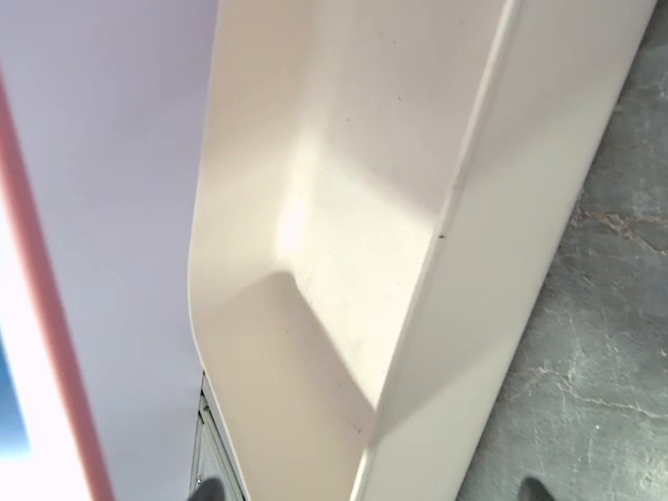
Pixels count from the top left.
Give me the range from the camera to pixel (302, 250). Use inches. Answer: 15.6 inches.
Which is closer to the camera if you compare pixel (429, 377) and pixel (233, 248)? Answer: Pixel (429, 377).
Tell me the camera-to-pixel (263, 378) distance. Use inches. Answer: 14.1 inches.
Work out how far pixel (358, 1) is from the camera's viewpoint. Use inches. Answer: 12.2 inches.
